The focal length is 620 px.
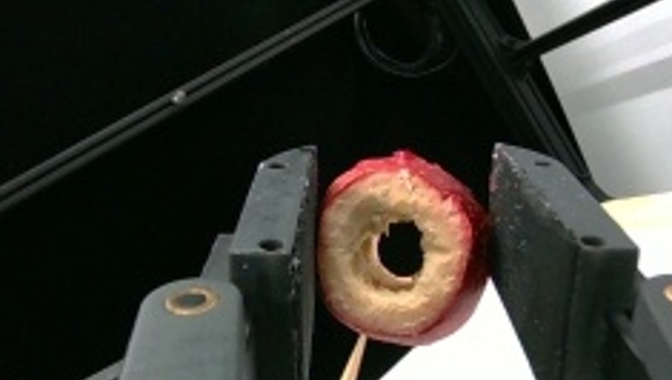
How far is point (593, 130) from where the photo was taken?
66.61 inches

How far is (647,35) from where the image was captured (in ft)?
4.85

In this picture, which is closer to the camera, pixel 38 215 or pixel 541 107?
pixel 38 215

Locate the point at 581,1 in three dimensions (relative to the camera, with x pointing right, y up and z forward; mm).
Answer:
(613, 470, 1503)

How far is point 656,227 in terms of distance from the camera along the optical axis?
493 millimetres

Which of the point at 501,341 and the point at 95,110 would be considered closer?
the point at 501,341

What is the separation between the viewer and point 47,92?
113.9 cm

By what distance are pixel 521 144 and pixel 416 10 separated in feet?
1.29

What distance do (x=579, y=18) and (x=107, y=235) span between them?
1.02 metres

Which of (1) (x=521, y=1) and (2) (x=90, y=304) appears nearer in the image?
(2) (x=90, y=304)

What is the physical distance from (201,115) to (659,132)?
1.14 m

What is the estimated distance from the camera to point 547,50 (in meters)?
1.31

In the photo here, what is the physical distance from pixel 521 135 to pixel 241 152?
0.62m

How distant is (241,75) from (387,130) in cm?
35.0

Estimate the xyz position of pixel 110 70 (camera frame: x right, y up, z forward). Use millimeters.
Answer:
(-427, 229, 1180)

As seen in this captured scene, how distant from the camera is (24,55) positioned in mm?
1127

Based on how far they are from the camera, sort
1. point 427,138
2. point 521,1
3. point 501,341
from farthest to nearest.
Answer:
point 521,1
point 427,138
point 501,341

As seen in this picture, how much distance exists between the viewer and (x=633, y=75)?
1543mm

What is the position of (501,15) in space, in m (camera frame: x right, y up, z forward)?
(0.372, 0.390, 1.361)

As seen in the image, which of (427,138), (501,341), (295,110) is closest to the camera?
(501,341)

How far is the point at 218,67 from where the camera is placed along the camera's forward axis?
4.086 ft

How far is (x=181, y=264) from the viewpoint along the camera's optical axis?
1217 millimetres

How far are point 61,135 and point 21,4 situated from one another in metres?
0.25
